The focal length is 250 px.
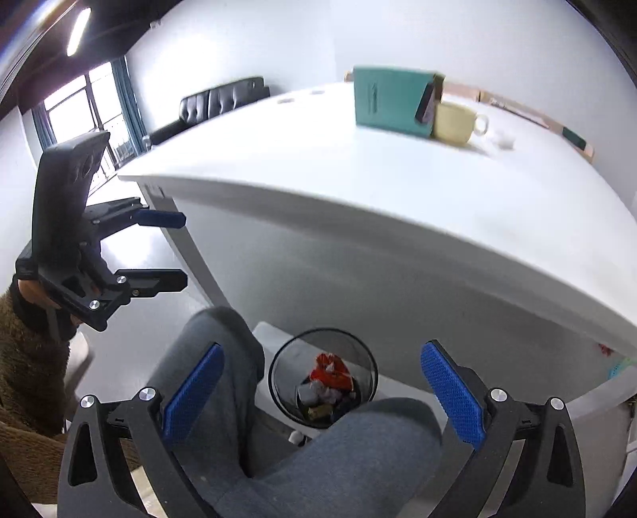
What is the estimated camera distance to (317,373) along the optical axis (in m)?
0.71

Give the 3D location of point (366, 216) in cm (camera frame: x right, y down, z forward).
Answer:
(3.3, -4.3, 17.3)

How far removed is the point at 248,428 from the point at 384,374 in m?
0.57

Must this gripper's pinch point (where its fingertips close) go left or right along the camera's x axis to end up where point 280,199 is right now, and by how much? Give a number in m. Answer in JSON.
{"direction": "left", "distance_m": 0.037}

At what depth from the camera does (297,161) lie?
235mm

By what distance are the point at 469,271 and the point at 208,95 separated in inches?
126.37

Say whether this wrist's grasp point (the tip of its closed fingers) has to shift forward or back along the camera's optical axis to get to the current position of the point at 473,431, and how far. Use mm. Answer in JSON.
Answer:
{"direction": "back", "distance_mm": 70}

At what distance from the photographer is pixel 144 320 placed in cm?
108.1

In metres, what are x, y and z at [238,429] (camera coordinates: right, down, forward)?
(-0.132, 0.245, 0.316)

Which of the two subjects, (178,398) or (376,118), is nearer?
(178,398)

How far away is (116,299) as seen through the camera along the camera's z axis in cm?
11.3

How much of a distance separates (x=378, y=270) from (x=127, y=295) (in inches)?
42.40

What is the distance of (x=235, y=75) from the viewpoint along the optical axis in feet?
6.45

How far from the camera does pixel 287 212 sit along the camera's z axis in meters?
0.22

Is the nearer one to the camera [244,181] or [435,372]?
[435,372]

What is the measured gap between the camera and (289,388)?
717mm

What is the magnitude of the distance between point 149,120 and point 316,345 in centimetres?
527.3

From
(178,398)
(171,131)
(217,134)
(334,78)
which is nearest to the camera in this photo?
(178,398)

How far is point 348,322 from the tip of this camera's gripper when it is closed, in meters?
0.85

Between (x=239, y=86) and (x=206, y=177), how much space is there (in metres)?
2.58

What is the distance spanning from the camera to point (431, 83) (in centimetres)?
21.7

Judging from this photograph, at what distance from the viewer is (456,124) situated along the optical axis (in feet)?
0.79

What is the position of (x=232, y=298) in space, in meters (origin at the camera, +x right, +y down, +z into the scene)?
(-0.413, 0.111, 1.082)

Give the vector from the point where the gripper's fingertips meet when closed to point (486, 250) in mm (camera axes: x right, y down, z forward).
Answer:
(110, -53, 8)

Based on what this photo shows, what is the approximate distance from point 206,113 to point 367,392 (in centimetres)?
310.1

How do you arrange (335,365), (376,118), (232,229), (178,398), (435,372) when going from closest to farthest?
(178,398) < (435,372) < (376,118) < (335,365) < (232,229)
